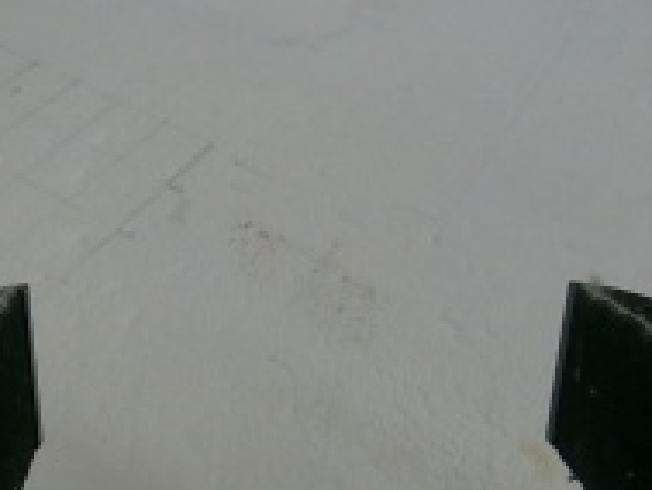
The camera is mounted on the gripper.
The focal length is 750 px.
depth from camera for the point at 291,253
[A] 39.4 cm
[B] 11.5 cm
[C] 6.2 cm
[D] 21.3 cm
[D]
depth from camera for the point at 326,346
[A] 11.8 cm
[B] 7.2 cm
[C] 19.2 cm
[C]
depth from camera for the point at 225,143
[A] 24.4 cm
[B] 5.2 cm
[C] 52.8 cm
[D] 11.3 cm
[A]
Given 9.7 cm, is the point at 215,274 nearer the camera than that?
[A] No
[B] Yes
[A]
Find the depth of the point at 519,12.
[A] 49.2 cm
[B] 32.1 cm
[B]
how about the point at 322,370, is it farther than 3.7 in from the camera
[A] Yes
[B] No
[A]
